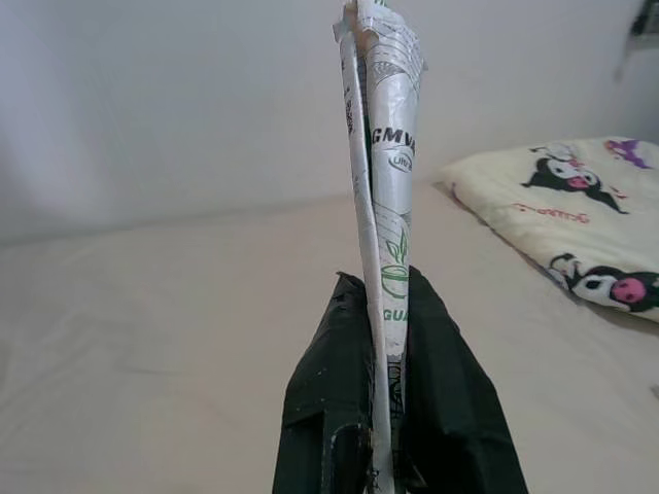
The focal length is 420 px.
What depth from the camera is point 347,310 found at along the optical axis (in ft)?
0.255

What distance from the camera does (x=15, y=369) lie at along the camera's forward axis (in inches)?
22.30

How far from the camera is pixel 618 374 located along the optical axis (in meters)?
0.580

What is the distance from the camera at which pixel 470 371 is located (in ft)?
0.212

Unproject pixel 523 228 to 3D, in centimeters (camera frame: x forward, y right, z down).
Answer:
(80.6, 37.1, -3.4)

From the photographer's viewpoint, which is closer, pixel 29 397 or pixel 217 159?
pixel 29 397

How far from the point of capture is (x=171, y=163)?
832 mm

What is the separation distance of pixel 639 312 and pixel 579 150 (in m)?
0.541

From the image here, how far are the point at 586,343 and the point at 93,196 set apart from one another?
912mm

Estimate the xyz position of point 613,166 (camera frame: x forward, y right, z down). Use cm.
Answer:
(100.6, 68.4, -19.5)

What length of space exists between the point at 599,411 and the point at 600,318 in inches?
7.21

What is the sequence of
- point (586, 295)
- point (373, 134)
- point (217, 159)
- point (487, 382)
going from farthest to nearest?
1. point (217, 159)
2. point (586, 295)
3. point (373, 134)
4. point (487, 382)

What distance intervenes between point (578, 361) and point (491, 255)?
0.266m

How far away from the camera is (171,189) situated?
33.75 inches

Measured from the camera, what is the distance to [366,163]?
98 millimetres

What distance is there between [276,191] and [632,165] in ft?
2.858

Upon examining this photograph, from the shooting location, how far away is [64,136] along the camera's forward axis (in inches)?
30.53

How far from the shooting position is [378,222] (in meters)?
0.088

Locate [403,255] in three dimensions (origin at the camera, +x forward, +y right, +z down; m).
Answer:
(0.084, 0.014, 0.002)

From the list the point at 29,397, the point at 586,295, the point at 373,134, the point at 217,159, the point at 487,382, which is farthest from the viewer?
the point at 217,159

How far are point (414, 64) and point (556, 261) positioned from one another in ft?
2.399

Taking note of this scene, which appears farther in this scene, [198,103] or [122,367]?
[198,103]

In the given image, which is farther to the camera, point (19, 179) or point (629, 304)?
point (19, 179)
